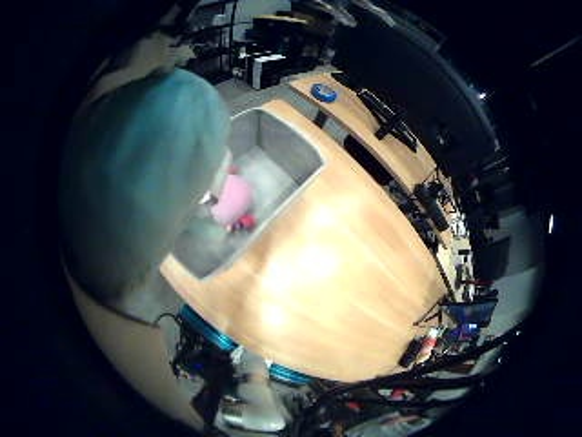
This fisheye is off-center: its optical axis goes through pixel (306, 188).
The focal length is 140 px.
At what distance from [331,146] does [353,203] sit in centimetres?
24.5

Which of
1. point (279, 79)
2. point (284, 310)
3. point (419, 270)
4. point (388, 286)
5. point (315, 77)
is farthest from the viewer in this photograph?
point (279, 79)

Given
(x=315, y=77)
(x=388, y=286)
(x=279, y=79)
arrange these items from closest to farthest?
1. (x=388, y=286)
2. (x=315, y=77)
3. (x=279, y=79)

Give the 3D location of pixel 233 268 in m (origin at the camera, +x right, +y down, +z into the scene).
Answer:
(-0.186, 0.181, 0.321)

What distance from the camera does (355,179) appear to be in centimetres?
51.3

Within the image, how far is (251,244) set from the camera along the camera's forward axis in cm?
35.2

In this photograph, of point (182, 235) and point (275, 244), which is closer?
point (182, 235)

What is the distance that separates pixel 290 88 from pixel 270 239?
25.54 inches

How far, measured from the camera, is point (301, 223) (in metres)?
0.407

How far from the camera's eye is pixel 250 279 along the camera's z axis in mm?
324

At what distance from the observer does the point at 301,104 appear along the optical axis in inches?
63.94

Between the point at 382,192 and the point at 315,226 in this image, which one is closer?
the point at 315,226

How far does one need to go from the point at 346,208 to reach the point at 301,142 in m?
0.275

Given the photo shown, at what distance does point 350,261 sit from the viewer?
1.351 ft

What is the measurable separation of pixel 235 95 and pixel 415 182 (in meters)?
2.148

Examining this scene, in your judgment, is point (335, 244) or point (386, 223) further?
point (386, 223)

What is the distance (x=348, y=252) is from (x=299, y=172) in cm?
29.8

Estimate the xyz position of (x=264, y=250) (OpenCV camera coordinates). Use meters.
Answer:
(-0.105, 0.136, 0.357)

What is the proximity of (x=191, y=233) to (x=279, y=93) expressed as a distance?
6.872ft

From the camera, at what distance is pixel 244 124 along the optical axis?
12.11 inches

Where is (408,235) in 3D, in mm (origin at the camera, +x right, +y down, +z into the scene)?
(480, 157, 513)

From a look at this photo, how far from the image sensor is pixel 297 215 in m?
0.411

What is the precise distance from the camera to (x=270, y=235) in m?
0.373
